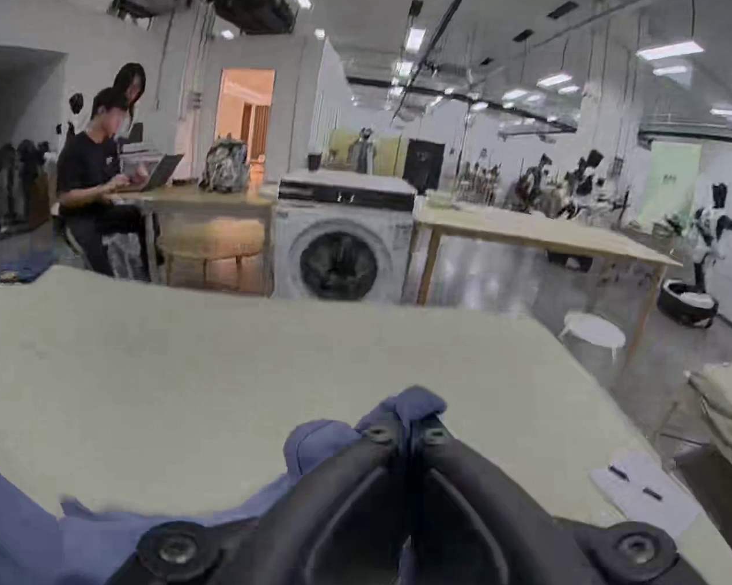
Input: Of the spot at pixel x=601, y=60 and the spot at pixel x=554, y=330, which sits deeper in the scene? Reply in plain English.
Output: The spot at pixel x=601, y=60 is further.
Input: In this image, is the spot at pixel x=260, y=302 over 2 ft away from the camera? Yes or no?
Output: Yes.
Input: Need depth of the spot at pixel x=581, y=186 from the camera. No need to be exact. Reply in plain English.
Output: Depth: 11 ft.
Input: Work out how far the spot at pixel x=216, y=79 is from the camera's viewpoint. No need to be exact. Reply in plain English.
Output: Looks like 17 ft.
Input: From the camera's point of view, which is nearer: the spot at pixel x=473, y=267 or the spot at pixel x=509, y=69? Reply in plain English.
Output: The spot at pixel x=473, y=267 is in front.
